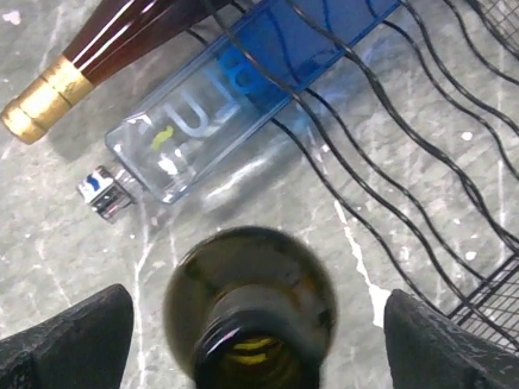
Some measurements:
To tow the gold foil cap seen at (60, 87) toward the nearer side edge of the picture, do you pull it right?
No
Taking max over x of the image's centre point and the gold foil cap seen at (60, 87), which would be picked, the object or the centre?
The centre
